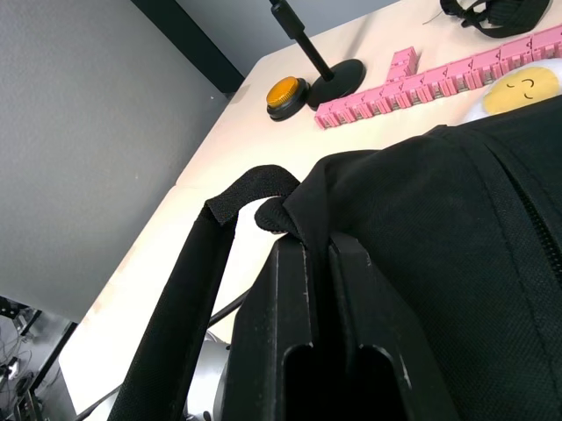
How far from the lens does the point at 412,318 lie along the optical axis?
2.52 inches

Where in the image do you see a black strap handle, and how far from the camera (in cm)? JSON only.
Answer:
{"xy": [202, 288], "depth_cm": 9.3}

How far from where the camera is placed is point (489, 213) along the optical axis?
0.100 meters

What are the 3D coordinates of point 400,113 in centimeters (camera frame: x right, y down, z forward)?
(13.9, -11.2, 39.4)

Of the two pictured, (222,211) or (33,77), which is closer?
(222,211)

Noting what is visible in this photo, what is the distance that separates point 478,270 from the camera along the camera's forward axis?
0.092 m

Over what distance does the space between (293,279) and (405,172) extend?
0.069 meters

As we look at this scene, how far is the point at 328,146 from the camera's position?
44.3 cm

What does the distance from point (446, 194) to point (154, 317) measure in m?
0.093

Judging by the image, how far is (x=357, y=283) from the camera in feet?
0.226

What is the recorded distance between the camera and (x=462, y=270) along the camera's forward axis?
93 mm

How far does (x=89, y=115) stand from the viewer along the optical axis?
2.144ft

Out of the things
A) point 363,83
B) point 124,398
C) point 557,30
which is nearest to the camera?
point 124,398

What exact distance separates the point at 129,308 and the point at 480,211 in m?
0.556

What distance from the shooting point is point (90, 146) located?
2.156 ft

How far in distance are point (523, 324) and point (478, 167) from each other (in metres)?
0.054

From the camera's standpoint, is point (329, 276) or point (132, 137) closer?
point (329, 276)

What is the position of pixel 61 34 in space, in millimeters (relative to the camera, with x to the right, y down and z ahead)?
(-405, -325, 622)
